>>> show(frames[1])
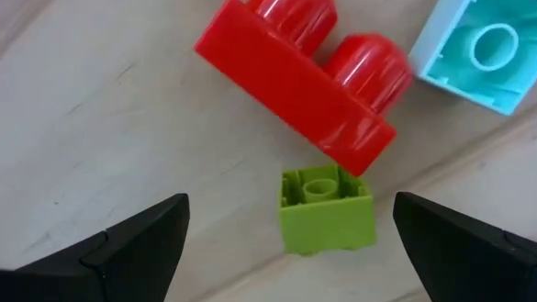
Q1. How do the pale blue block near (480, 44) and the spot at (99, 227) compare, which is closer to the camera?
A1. Out of the pale blue block near (480, 44) and the spot at (99, 227), closest to the camera is the pale blue block near (480, 44).

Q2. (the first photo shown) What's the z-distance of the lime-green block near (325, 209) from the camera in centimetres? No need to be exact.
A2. The photo places the lime-green block near (325, 209) at a depth of 10cm.

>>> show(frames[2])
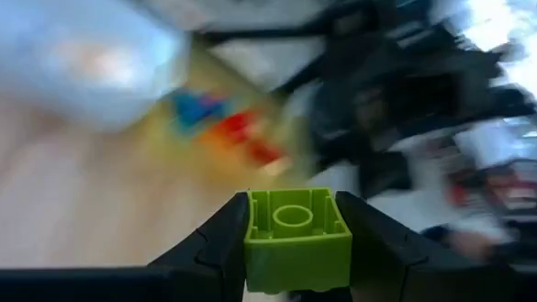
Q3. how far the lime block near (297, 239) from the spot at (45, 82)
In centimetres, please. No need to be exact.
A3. Going straight from the lime block near (297, 239) to the spot at (45, 82) covers 32cm.

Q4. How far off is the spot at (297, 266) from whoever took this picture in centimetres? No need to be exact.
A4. Looking through the camera, the spot at (297, 266) is about 8cm away.

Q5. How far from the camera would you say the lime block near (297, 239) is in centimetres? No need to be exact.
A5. The range from the camera to the lime block near (297, 239) is 8cm.

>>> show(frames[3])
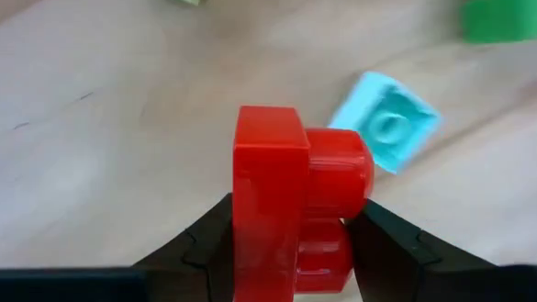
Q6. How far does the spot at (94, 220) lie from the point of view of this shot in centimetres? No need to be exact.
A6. The distance from the camera to the spot at (94, 220) is 15cm.

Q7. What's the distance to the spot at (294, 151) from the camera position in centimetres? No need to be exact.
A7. From the viewpoint of this photo, the spot at (294, 151) is 6cm away.

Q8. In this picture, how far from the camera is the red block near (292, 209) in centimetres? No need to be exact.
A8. The red block near (292, 209) is at a depth of 7cm.

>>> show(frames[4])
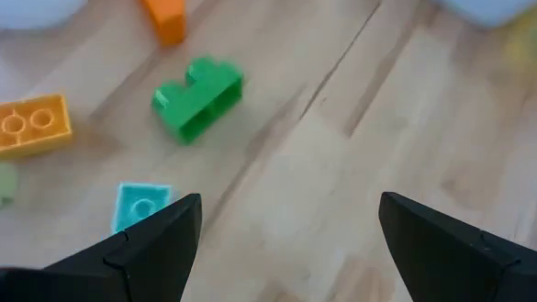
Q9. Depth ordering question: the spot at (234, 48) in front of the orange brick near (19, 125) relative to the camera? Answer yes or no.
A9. no

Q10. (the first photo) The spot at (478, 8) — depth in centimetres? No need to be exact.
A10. From the lens, the spot at (478, 8) is about 9cm away.

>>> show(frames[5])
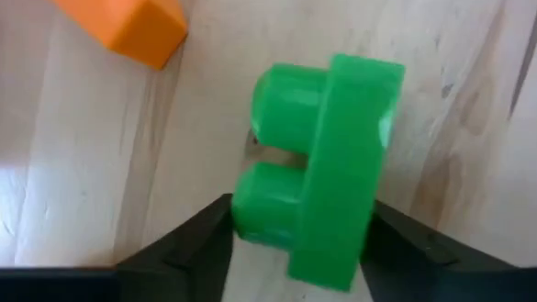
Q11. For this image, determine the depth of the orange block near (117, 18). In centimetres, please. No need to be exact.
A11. The photo places the orange block near (117, 18) at a depth of 8cm.

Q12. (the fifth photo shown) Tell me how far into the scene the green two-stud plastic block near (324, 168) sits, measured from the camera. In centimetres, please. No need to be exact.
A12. Relative to the camera, the green two-stud plastic block near (324, 168) sits at a depth of 7cm.

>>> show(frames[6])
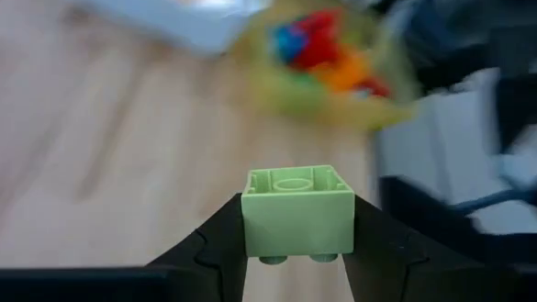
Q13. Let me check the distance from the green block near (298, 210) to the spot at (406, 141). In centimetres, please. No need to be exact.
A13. Measured point to point, the green block near (298, 210) and the spot at (406, 141) are 232cm apart.

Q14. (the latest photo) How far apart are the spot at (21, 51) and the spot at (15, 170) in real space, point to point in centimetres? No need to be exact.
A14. distance from the spot at (21, 51) to the spot at (15, 170) is roughly 11cm

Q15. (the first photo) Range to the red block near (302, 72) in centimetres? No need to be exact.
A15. Relative to the camera, the red block near (302, 72) sits at a depth of 8cm.

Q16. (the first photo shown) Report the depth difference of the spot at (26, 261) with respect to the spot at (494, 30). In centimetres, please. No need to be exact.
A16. Subtracting the depth of the spot at (494, 30) from that of the spot at (26, 261) gives 7cm.

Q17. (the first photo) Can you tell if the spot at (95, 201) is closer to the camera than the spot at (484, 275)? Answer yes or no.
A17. no

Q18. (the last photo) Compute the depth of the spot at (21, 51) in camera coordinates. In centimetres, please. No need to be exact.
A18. The camera sees the spot at (21, 51) at a depth of 25cm.

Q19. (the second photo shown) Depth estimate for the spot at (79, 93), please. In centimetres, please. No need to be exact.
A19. Along the camera's viewing axis, the spot at (79, 93) is 30cm out.

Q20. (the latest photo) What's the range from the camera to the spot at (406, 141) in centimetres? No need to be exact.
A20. The z-distance from the camera to the spot at (406, 141) is 217cm.

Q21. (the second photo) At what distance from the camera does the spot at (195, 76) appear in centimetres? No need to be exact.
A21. Measured from the camera, the spot at (195, 76) is 47cm away.

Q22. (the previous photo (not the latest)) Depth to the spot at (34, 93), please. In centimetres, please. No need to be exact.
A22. The depth at the spot at (34, 93) is 11cm.

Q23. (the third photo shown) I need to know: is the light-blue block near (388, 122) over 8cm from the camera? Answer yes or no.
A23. yes

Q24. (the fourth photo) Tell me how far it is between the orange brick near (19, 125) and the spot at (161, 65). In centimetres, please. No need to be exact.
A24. Measured point to point, the orange brick near (19, 125) and the spot at (161, 65) are 10cm apart.

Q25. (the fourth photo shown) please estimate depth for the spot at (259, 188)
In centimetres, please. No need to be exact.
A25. The spot at (259, 188) has a depth from the camera of 23cm.

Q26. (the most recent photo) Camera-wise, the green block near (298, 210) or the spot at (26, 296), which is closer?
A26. Between the green block near (298, 210) and the spot at (26, 296), the one that comes first in depth is the spot at (26, 296).

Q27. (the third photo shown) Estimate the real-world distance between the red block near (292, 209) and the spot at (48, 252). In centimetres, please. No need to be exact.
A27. Measured in 3D, the distance from the red block near (292, 209) to the spot at (48, 252) is 15cm.

